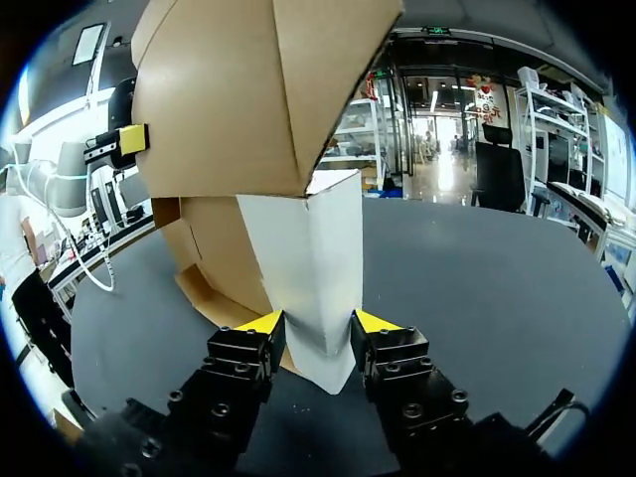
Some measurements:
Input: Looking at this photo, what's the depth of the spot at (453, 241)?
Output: 27.2cm
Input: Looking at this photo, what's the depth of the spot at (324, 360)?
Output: 10.0cm
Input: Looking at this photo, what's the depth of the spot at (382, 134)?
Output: 234.7cm
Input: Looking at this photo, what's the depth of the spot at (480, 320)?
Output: 14.0cm
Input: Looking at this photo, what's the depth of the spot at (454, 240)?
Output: 27.3cm
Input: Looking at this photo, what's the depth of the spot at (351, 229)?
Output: 8.6cm
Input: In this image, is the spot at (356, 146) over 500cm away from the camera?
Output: no
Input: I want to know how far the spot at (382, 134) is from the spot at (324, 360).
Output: 275.3cm
